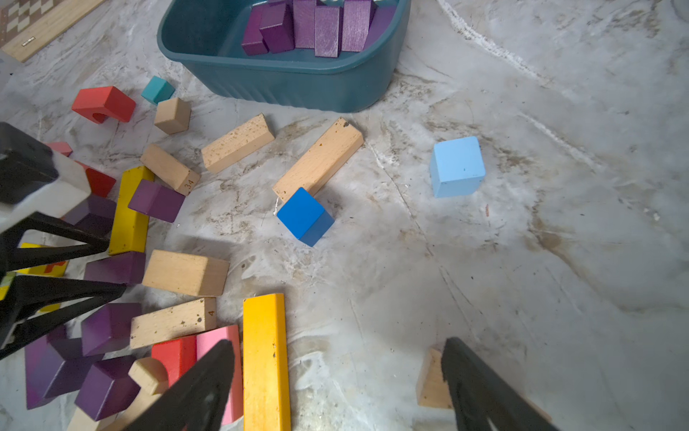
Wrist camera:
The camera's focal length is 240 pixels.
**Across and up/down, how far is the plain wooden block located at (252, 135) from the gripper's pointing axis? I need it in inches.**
left: 3 in; up: 2 in

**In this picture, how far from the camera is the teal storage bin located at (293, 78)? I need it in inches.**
8 in

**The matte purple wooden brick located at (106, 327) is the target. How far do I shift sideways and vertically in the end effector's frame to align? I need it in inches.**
left: 8 in; down: 3 in

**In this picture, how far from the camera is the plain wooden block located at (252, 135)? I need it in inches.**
9 in

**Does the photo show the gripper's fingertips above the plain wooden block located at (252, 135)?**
no

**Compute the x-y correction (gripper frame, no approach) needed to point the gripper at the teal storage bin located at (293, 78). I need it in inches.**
left: 2 in; up: 4 in

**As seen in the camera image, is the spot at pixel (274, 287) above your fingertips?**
yes

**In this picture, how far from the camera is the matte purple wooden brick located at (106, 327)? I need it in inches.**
8 in

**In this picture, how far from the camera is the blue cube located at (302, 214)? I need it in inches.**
7 in

